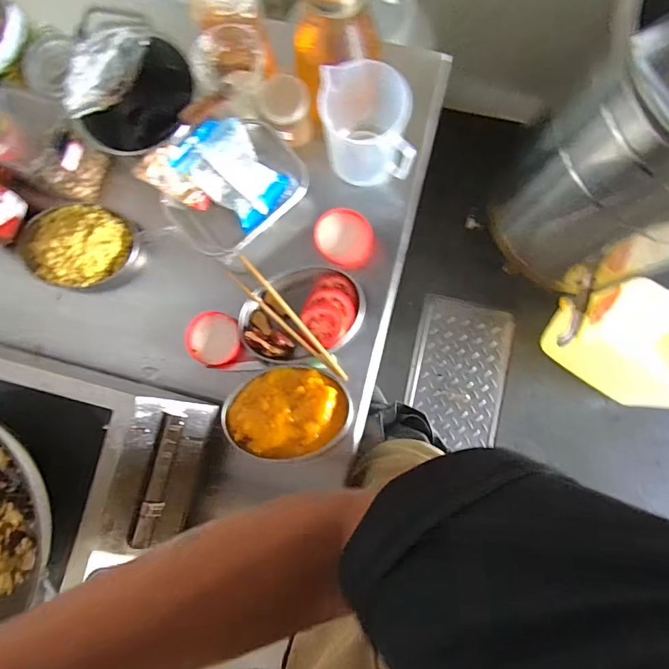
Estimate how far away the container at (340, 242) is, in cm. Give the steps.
Edges: (313, 238), (374, 238)
Real size ~ 9.3 cm
Size in pixels = 374 - 313 = 61 px
Focal length ~ 430 px
Depth = focal length * real size / size in pixels = 430 * 9.3 / 61 = 65.6 cm
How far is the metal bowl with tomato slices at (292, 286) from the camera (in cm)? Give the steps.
Edges: (274, 276), (352, 338)
Real size ~ 14.6 cm
Size in pixels = sqrt((352 - 274)**2 + (338 - 276)**2) = 100 px
Depth = focal length * real size / size in pixels = 430 * 14.6 / 100 = 62.8 cm
